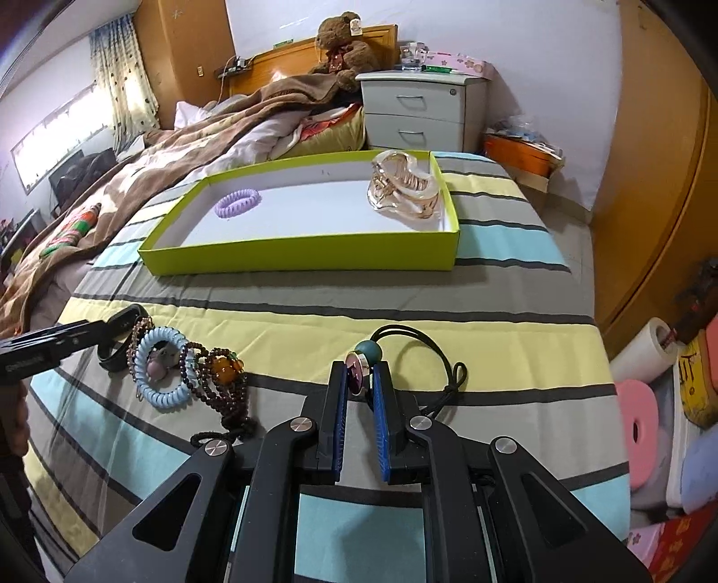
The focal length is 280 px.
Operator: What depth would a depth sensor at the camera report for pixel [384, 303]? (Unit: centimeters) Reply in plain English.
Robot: The depth is 17.4 centimetres.
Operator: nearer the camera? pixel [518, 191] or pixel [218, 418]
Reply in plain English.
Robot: That's pixel [218, 418].
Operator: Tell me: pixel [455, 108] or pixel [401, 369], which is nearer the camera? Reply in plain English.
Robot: It looks like pixel [401, 369] is nearer.
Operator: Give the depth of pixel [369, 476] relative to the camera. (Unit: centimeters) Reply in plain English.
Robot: Somewhere near 11.0 centimetres.
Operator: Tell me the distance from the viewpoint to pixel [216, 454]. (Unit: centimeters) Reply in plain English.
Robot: The depth is 6.0 centimetres.
